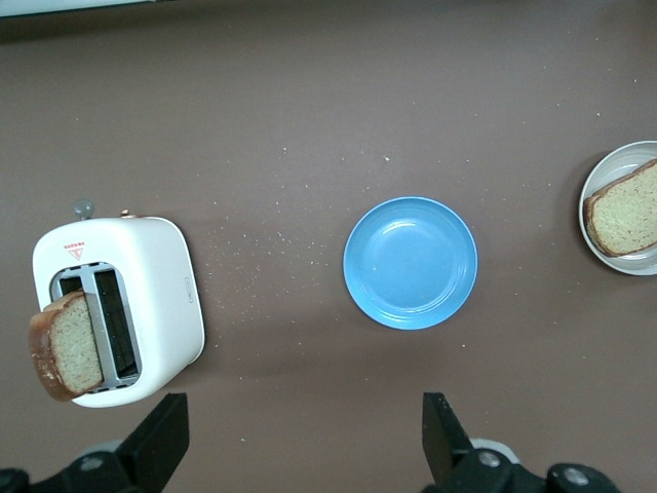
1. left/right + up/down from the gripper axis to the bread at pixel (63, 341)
You'd move 27.1 cm left and 5.4 cm down.
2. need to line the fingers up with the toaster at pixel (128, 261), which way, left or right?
Left, no doubt.
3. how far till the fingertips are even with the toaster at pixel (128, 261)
Around 29.2 cm forward.
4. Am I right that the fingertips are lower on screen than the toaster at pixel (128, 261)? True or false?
True.
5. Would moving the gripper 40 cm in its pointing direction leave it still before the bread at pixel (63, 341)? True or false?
False.
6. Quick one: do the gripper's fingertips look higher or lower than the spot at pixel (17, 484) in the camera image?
In the camera image, the gripper's fingertips appear higher than the spot at pixel (17, 484).
